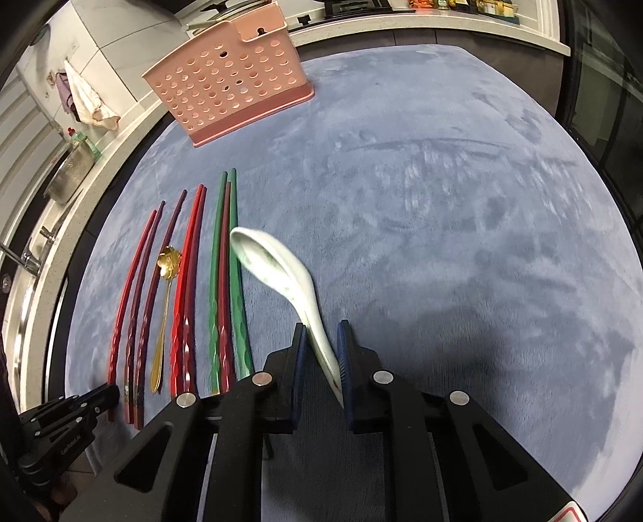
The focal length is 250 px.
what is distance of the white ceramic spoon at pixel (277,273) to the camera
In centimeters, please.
14.7 centimeters.

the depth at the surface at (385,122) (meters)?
0.192 meters.

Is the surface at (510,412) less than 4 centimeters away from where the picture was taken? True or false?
False.

